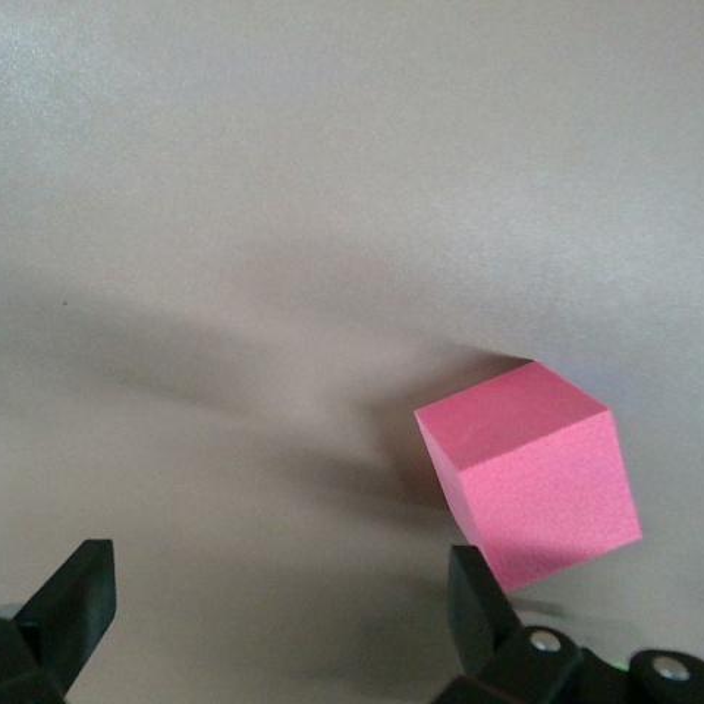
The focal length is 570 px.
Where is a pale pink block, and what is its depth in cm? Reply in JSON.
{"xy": [524, 448], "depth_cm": 20.7}
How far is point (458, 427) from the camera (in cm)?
23.4
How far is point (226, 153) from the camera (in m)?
0.221
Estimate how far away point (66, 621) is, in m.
0.122
